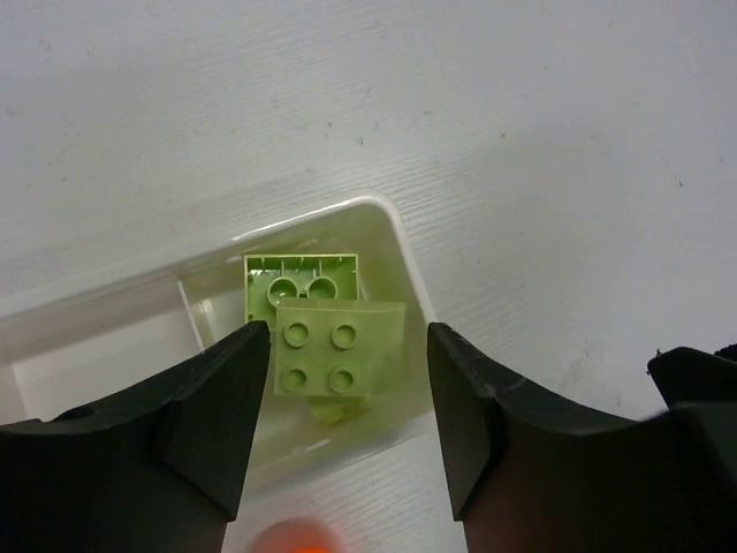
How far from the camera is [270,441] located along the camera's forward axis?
221mm

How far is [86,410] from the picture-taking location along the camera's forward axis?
0.251ft

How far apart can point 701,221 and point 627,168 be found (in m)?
0.06

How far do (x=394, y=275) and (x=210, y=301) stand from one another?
0.09m

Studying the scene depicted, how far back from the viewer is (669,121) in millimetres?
287

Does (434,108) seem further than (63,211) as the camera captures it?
Yes

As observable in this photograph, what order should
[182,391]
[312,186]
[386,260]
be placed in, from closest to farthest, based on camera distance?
[182,391] < [386,260] < [312,186]

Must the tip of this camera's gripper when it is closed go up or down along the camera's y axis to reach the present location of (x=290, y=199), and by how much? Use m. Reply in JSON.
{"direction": "up", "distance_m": 0.059}

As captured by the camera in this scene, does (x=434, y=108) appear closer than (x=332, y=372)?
No

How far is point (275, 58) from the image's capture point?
0.790 ft

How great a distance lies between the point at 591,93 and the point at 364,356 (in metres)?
0.23

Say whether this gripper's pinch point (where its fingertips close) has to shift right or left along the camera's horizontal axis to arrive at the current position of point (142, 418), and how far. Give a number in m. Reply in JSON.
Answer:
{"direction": "left", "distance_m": 0.030}

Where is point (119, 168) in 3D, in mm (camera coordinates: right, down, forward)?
(-124, -56, 220)

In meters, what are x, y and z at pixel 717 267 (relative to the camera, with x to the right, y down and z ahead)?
(0.220, -0.010, 0.283)

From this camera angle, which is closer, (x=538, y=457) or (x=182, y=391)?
(x=538, y=457)

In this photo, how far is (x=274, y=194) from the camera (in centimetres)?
23.3

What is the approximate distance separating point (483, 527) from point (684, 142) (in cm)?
30.4

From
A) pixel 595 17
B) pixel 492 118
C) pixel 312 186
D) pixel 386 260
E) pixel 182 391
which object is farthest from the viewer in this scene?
pixel 595 17

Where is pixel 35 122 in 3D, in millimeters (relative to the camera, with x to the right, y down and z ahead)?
(-162, -77, 215)

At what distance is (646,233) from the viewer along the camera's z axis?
0.28 meters

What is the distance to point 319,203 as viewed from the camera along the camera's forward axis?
9.20 inches

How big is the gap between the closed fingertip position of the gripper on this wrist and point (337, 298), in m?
0.04

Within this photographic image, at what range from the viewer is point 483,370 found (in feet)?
0.33

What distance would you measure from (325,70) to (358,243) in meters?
0.11

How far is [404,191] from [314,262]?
84mm

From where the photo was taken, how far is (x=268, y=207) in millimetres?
232

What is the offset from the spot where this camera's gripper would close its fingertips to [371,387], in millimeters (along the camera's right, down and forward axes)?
(6, 21, 12)
